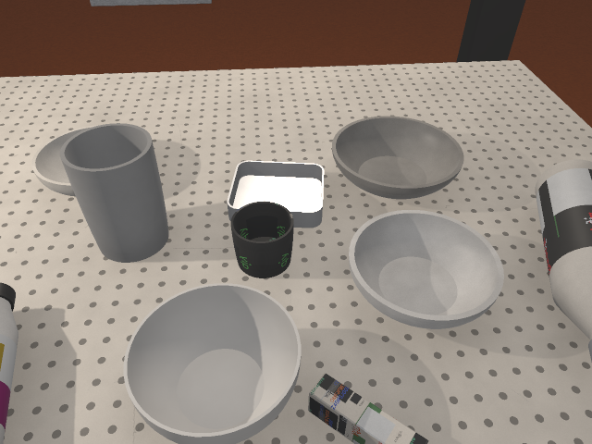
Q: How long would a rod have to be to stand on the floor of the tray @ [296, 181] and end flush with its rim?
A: 1.9 centimetres
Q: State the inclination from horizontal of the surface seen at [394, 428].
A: 0 deg
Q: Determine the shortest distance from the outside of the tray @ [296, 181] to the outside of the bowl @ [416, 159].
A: 1.5 centimetres
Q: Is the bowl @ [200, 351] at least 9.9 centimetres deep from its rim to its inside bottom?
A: No
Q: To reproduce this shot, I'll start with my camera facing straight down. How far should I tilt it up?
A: 48 deg
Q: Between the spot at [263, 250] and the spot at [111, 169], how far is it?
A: 13.5 centimetres
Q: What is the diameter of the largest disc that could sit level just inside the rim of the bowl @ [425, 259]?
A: 11.5 centimetres
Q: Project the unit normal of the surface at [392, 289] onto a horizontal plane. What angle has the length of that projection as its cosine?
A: 90 deg
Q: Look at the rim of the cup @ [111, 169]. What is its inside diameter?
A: 6.6 centimetres
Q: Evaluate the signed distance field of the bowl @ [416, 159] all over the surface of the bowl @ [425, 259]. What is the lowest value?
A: 3.0 centimetres
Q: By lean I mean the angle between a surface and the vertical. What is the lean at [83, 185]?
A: 1 deg
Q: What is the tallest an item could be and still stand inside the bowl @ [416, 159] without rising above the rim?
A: 3.5 centimetres
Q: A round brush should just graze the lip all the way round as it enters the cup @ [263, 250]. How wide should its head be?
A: 5.0 centimetres
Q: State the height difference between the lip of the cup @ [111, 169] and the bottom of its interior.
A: 9.8 centimetres
